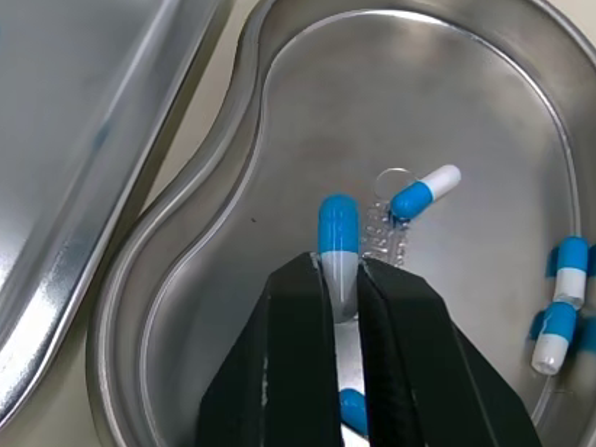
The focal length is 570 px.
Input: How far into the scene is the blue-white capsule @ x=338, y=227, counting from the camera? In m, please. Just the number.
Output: 0.118
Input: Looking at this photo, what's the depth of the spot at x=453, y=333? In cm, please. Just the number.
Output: 7.3
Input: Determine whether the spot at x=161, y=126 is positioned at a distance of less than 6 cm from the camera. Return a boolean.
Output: false
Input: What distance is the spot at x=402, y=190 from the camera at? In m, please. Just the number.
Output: 0.162
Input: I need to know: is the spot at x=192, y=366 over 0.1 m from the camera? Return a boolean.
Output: true
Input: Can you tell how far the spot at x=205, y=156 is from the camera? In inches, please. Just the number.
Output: 5.6
